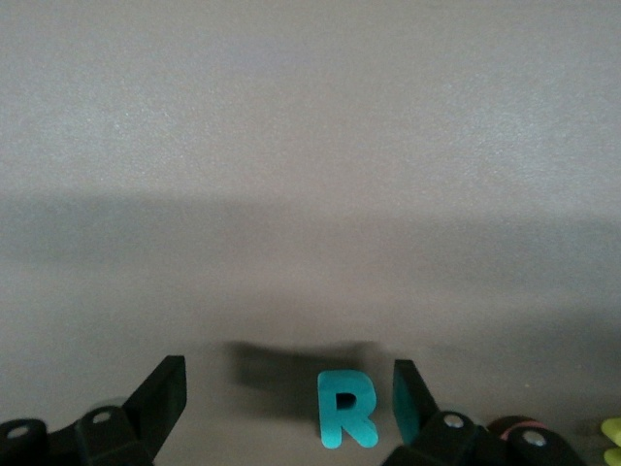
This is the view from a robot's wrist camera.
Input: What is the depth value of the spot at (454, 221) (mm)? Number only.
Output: 159
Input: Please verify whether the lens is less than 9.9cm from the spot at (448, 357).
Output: no
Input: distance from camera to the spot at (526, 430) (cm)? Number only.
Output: 10.0
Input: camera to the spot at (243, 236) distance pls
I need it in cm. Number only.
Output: 16.4
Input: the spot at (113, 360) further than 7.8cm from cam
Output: yes
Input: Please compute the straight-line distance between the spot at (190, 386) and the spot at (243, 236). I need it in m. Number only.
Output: 0.076
